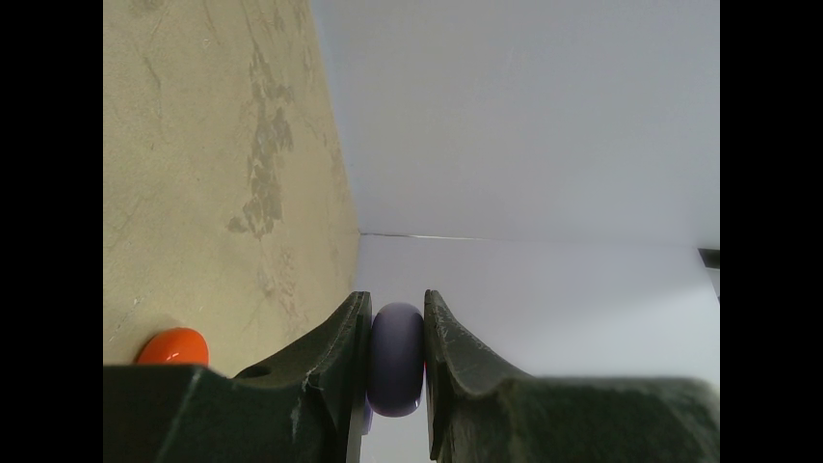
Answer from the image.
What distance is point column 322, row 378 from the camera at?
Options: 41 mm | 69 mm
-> 69 mm
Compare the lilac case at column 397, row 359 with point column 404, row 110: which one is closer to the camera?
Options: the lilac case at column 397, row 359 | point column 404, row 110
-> the lilac case at column 397, row 359
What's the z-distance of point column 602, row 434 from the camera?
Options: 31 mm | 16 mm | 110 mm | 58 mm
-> 31 mm
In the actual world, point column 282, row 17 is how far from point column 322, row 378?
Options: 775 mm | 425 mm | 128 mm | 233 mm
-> 425 mm
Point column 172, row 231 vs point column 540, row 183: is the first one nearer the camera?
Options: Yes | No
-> Yes
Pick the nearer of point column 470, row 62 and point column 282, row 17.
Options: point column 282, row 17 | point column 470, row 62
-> point column 282, row 17
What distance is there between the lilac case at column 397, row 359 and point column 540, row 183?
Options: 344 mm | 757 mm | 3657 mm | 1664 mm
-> 757 mm
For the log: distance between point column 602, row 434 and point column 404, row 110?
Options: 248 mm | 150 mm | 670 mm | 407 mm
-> 670 mm
